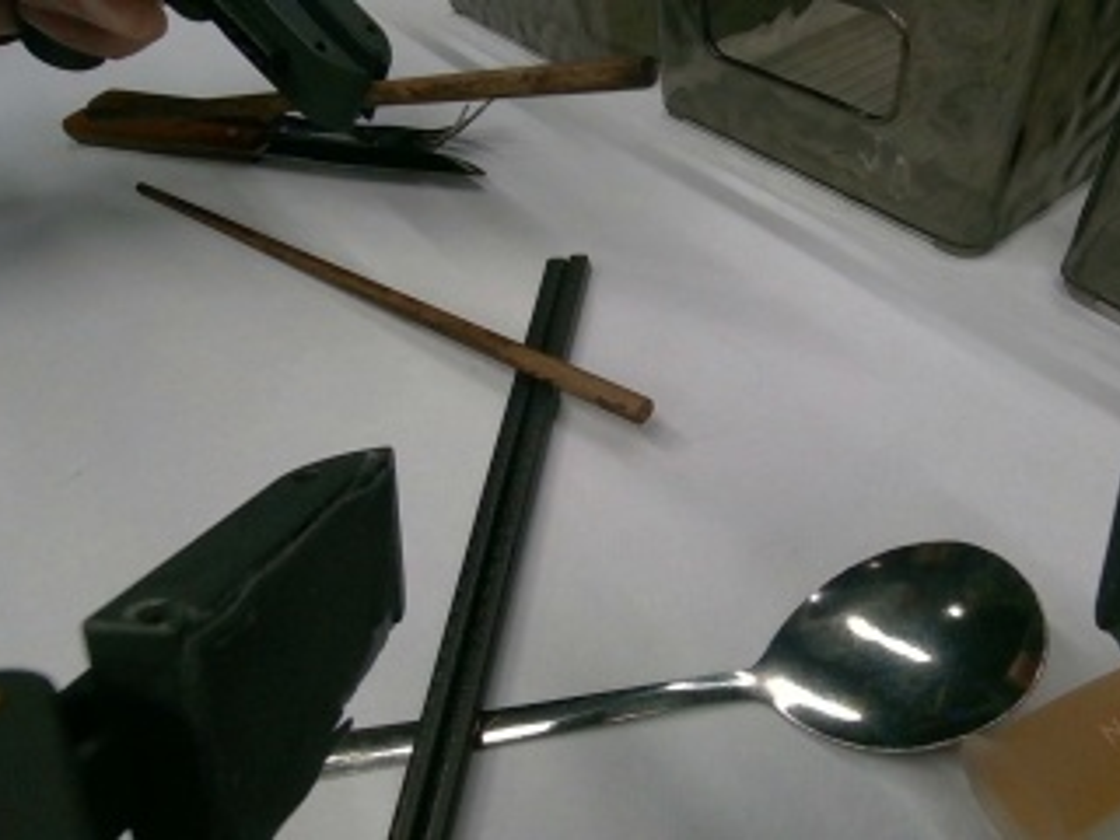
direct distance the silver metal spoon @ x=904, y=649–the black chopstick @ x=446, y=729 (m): 0.086
